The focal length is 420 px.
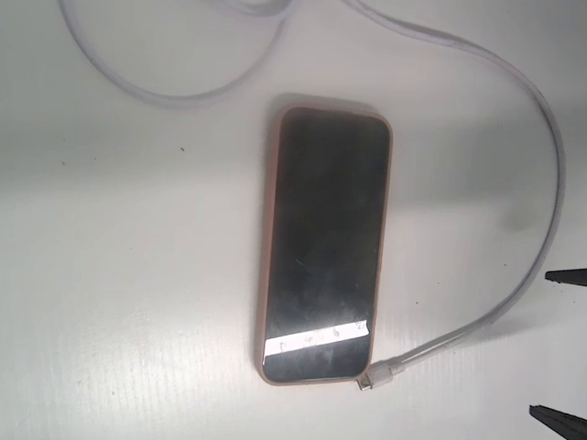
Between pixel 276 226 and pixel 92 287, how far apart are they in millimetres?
100

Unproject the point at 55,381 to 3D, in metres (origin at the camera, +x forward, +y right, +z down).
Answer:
(0.200, -0.120, 0.076)

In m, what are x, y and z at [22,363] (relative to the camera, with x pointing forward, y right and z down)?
(0.193, -0.133, 0.066)

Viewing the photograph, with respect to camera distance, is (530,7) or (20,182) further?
(530,7)

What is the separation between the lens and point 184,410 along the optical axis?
0.751 ft

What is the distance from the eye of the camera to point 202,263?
22.6 cm

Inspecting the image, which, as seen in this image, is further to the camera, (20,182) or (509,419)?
(509,419)

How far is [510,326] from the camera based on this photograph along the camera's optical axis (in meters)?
0.32

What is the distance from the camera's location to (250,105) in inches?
9.05

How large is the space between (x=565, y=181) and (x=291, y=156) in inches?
8.81

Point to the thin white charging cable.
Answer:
(560, 162)

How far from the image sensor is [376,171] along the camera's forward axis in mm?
253

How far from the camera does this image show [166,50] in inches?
8.24

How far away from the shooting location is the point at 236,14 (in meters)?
0.22

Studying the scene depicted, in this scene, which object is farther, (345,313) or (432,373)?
(432,373)

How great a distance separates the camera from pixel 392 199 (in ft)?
0.89

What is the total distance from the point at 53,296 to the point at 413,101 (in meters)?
0.23

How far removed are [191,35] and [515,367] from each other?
310 millimetres
